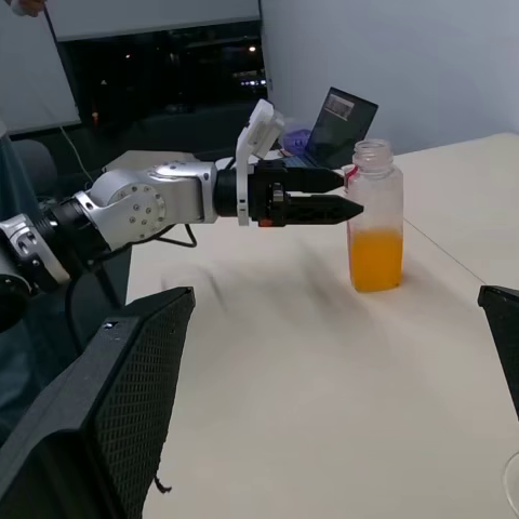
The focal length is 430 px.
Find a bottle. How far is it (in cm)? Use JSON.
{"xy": [375, 181], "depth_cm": 39.0}
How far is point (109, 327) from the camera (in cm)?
7.4
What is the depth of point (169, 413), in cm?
8.5
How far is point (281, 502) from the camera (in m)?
0.274
